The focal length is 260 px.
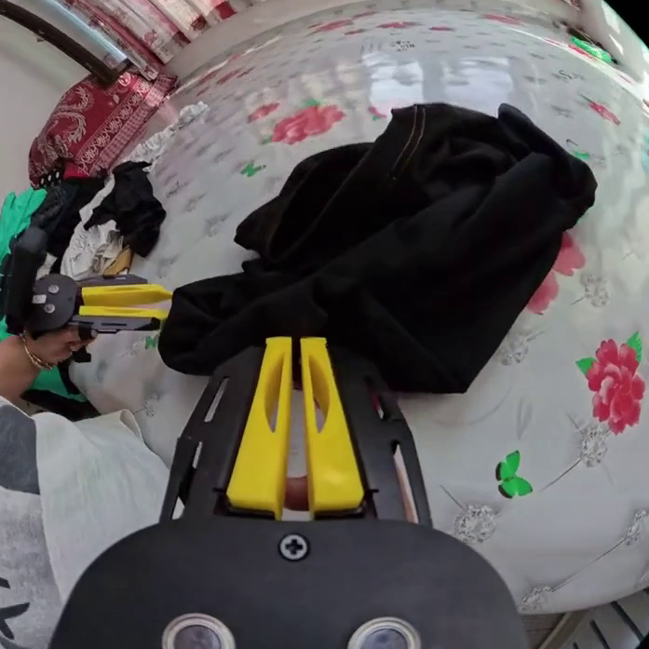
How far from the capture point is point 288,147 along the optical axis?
1.309 ft

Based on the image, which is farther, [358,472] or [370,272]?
[370,272]

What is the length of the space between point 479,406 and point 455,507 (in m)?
0.082

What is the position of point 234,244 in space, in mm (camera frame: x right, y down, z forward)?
(-125, -116, 348)

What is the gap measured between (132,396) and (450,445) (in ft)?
1.360

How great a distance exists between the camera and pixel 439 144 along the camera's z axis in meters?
0.215

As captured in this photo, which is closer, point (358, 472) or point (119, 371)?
point (358, 472)

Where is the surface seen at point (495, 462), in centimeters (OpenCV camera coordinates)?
(14.2, 10.4, 16.9)

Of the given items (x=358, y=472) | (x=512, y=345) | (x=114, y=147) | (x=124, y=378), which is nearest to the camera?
(x=358, y=472)

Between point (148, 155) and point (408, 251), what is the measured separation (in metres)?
1.049

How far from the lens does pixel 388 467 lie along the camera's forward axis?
6.5cm

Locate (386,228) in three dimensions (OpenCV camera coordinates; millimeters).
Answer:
(54, -81, 214)

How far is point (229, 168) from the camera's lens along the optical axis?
1.445ft

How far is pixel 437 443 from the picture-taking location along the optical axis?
191 millimetres

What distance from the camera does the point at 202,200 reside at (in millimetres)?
430

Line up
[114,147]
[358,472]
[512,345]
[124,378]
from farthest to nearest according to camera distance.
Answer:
[114,147] > [124,378] > [512,345] > [358,472]

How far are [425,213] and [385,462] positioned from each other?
0.204 m

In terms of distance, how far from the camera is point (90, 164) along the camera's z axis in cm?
98.5

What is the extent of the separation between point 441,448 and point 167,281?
43.9cm

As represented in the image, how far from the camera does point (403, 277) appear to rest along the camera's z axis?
203mm

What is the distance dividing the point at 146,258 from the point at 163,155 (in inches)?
20.77

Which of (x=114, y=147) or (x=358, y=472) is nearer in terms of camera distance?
(x=358, y=472)

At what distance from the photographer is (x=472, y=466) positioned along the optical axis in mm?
174
